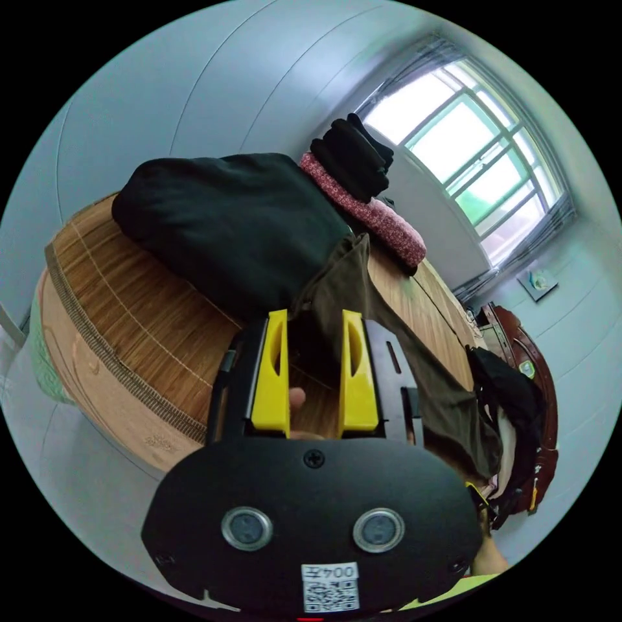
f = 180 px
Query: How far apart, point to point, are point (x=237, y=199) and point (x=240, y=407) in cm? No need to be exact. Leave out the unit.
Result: 21
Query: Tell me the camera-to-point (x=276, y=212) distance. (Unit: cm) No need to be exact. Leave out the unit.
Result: 21
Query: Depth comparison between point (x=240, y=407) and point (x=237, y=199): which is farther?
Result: point (x=237, y=199)
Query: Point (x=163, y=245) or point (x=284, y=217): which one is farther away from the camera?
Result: point (x=284, y=217)
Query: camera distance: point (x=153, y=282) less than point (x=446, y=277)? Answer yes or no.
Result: Yes.
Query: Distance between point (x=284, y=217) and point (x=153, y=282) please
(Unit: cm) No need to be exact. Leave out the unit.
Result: 17
